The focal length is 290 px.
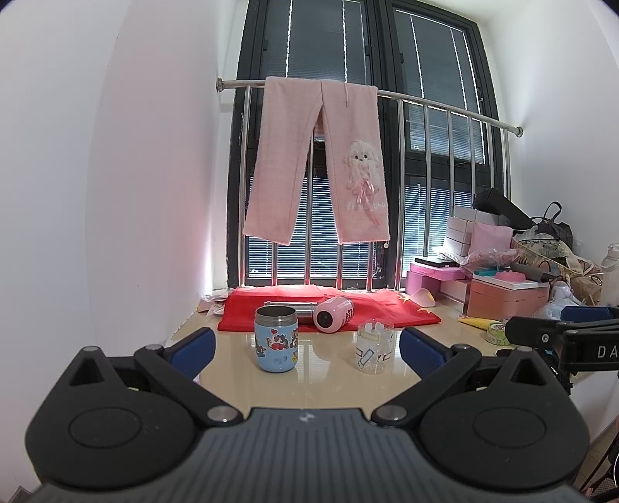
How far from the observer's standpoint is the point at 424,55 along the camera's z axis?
3.834ft

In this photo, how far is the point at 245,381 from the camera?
46.7 centimetres

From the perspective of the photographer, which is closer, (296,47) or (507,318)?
(507,318)

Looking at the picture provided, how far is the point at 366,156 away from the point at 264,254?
0.56 meters

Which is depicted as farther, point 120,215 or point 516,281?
point 516,281

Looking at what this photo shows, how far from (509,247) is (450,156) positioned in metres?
0.48

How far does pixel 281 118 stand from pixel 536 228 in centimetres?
106.3

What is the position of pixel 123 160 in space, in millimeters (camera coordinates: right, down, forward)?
(-301, -161, 377)

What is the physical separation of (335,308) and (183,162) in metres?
0.56

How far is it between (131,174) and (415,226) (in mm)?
1120

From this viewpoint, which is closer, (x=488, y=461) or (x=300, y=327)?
(x=488, y=461)

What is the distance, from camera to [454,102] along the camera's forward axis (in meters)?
1.22

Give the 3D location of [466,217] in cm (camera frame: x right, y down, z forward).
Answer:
(63.3, -17.1, 103.9)

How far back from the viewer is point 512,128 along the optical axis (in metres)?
1.13

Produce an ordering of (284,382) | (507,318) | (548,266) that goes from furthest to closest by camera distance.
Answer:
(548,266) > (507,318) > (284,382)

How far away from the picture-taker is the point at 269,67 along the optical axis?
1.10 meters

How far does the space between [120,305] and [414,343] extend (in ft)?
1.48

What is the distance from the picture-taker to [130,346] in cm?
42.0

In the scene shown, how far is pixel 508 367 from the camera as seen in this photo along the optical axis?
70mm

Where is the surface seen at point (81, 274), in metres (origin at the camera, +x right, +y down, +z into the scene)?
(-0.293, 0.019, 0.285)

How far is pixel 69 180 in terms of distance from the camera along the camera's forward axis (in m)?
0.24

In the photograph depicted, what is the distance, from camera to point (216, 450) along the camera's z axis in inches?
1.81

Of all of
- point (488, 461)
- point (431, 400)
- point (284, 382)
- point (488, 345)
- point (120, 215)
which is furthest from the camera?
point (488, 345)
